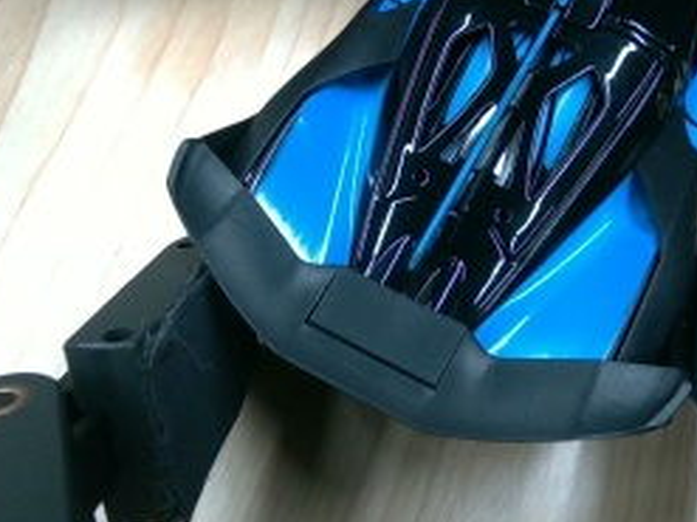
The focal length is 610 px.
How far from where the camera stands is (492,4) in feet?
0.285

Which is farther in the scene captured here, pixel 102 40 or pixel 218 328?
pixel 102 40

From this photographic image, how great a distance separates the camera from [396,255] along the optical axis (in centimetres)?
8.1

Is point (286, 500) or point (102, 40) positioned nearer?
point (286, 500)

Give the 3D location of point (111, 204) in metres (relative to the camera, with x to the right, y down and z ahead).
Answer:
(-0.044, -0.010, 0.121)

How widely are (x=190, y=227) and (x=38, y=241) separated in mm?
52

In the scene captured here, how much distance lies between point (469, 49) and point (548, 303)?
0.038 metres

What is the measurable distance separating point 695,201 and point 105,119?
11.0 cm

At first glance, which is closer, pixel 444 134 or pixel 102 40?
pixel 444 134

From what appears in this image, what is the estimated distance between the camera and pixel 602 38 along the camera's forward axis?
83mm

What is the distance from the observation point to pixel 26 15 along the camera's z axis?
144 millimetres

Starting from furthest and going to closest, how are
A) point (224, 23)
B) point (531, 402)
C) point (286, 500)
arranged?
point (224, 23), point (286, 500), point (531, 402)

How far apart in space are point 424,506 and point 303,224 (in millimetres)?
48

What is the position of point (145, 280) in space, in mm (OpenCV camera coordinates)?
(-26, 3, 83)

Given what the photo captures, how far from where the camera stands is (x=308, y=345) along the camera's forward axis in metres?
0.074

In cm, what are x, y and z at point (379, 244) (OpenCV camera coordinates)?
(0.4, -0.2, 8.1)

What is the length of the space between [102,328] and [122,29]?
0.092 metres

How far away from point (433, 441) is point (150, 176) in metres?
0.073

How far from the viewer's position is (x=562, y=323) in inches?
2.91

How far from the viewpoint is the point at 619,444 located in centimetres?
9.4

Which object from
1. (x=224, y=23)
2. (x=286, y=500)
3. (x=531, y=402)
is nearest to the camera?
(x=531, y=402)

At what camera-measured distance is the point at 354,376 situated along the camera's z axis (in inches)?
2.84

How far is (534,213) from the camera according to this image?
7.9 centimetres
